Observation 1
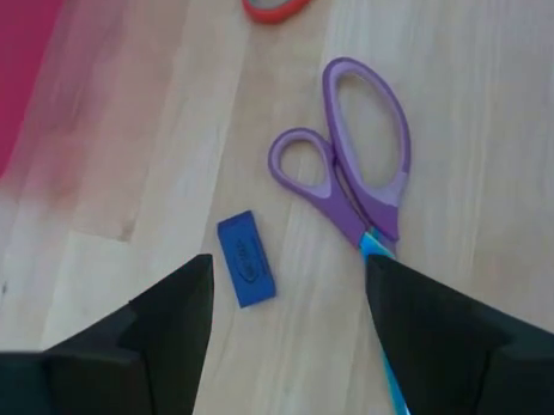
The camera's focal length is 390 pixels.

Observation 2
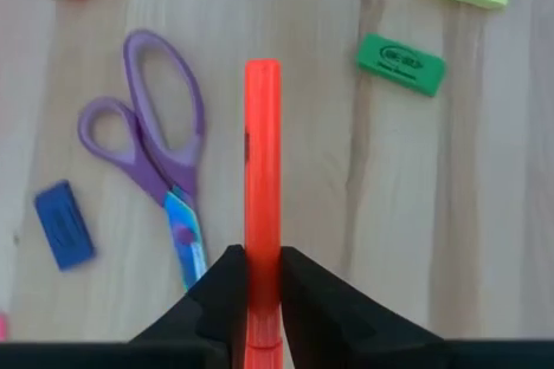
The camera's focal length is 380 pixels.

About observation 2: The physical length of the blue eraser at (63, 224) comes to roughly 4.8 centimetres.
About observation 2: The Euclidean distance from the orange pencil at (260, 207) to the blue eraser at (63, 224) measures 15.8 centimetres.
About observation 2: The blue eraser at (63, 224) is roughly 2.3 centimetres across.
